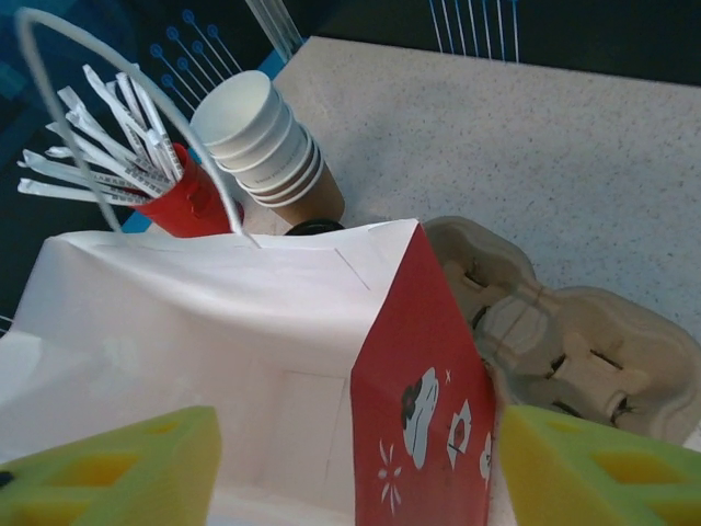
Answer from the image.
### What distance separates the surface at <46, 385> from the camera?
approximately 22.3 cm

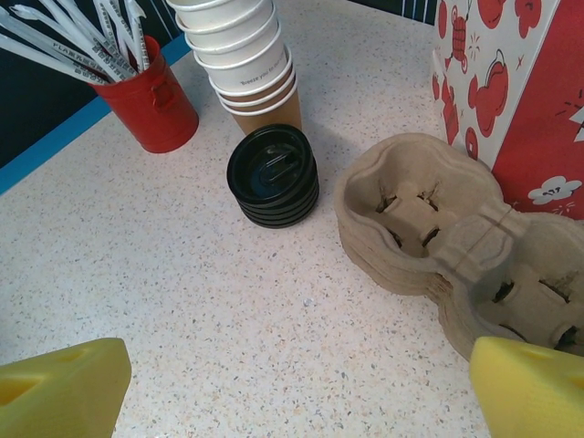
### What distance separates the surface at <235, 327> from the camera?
approximately 34.7 cm

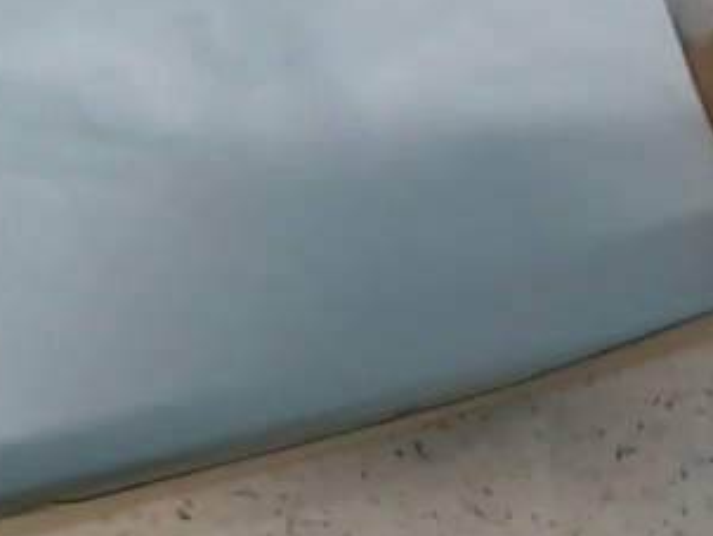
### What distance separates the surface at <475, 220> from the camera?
approximately 19.9 cm

